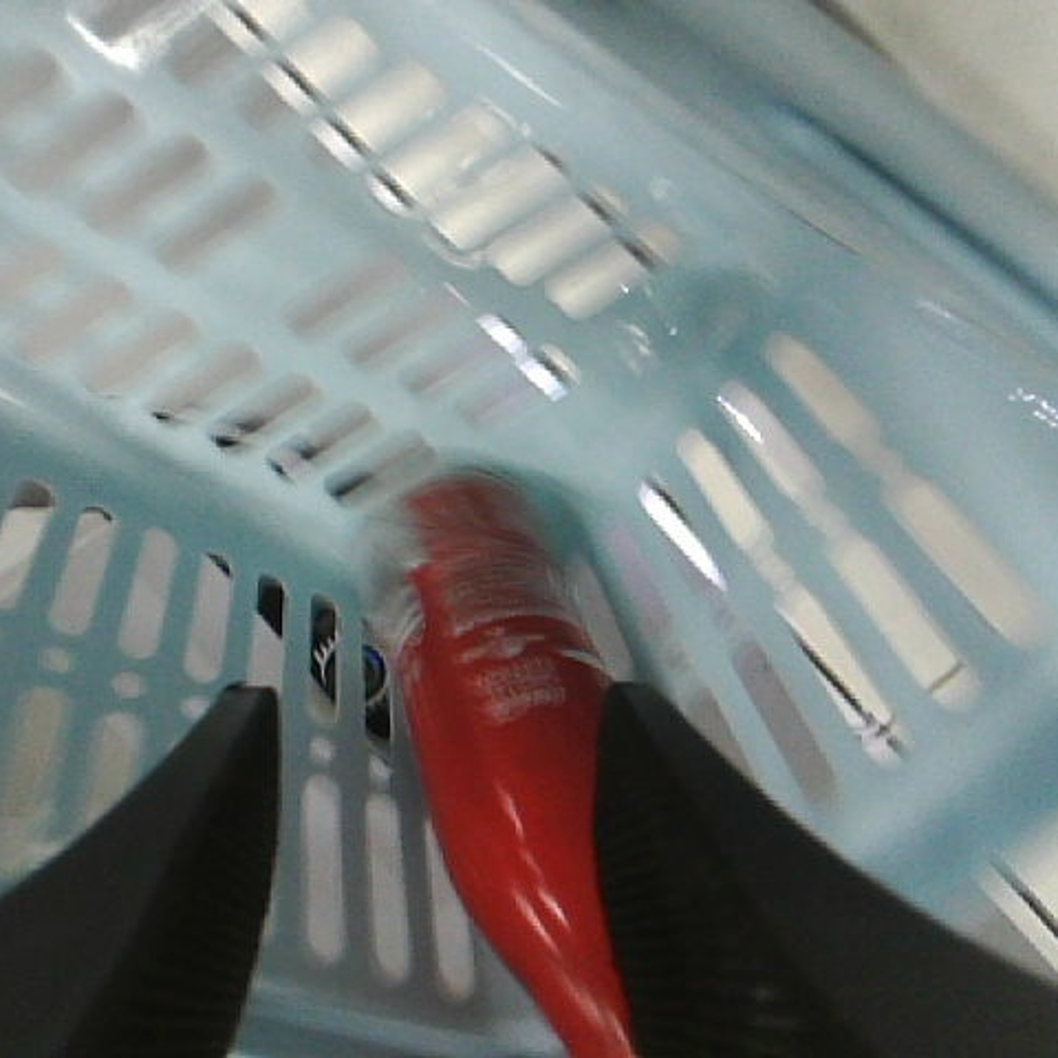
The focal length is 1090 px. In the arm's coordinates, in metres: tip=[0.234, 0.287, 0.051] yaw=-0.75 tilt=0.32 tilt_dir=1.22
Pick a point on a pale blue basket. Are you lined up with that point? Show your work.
Pale blue basket: pixel (122, 287)
Where the gripper would land: (510, 562)
Gap right in the image ≈ -0.106 m
Gap up in the image ≈ 0.071 m
Image right, in the arm's axes = (cos(yaw), sin(yaw)) = (cos(-0.75), sin(-0.75)) = (0.732, -0.682)
Image up, in the arm's axes = (-sin(yaw), cos(yaw)) = (0.682, 0.732)
Move = gap right · image right + gap up · image up = -0.106 · (0.732, -0.682) + 0.071 · (0.682, 0.732) = (-0.029, 0.124) m
New position = tip + move = (0.234, 0.287) + (-0.029, 0.124) = (0.205, 0.411) m
Distance to move = √((-0.029)² + 0.124²) = 0.127 m
Lined up (within 0.02 m)? 0.127 ≥ 0.02, so no
